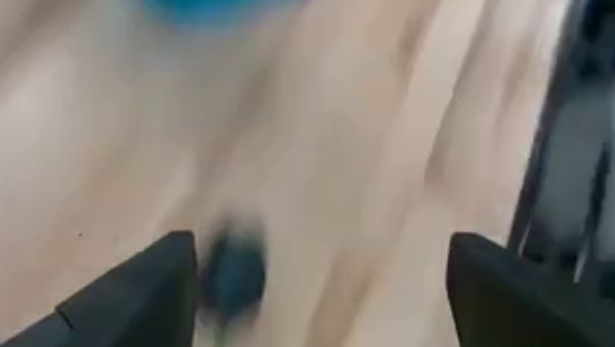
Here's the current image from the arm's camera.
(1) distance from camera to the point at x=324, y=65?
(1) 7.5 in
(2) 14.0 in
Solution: (2) 14.0 in
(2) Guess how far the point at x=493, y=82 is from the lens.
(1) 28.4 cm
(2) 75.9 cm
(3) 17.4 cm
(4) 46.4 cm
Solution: (4) 46.4 cm
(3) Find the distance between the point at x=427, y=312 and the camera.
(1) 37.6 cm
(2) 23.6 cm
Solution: (1) 37.6 cm
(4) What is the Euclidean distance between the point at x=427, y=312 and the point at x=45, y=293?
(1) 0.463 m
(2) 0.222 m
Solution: (2) 0.222 m
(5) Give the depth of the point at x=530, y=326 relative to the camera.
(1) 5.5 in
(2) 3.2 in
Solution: (2) 3.2 in
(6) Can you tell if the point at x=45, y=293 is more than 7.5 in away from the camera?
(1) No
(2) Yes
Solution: (2) Yes
